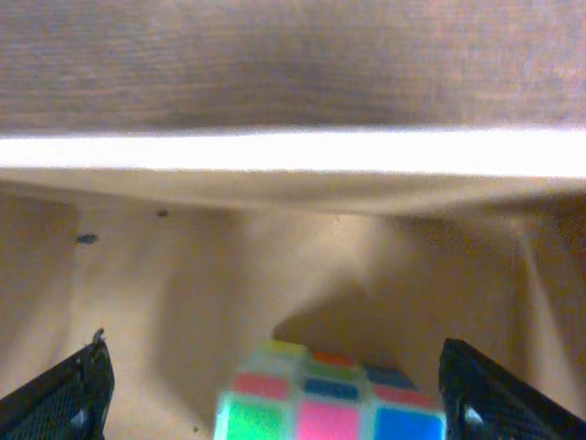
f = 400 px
In this image, the depth of the spot at (421, 285) is roughly 0.157 m.
In this image, the depth of the spot at (506, 396) is roughly 0.067 m.
In this image, the depth of the spot at (476, 375) is roughly 0.074 m.
In this image, the depth of the spot at (392, 368) is roughly 0.150 m.
In this image, the depth of the spot at (366, 49) is roughly 0.167 m.
In this image, the depth of the spot at (485, 219) is roughly 0.156 m.
Measured point to point, the spot at (291, 72) and the spot at (485, 219) are 0.098 m apart.
